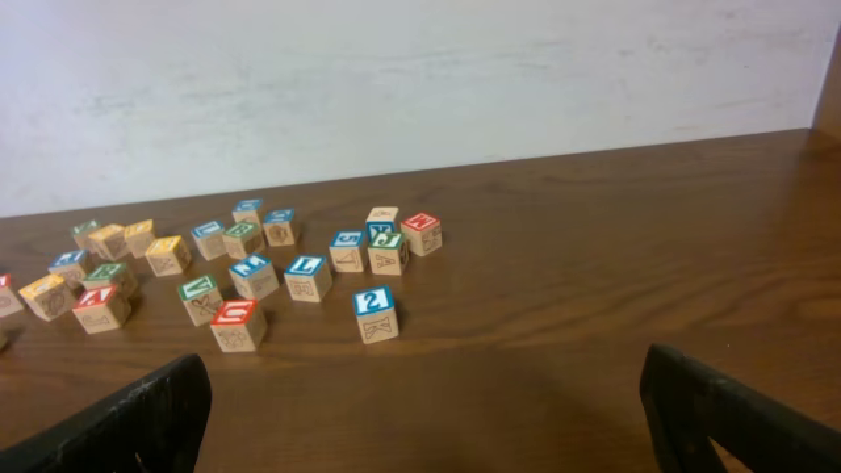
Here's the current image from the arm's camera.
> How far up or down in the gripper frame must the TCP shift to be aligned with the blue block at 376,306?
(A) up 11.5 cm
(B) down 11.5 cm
B
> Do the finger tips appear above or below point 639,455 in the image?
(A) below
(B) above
B
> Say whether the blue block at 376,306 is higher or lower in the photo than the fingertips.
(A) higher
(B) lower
A
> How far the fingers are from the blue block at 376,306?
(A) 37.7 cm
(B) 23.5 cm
B
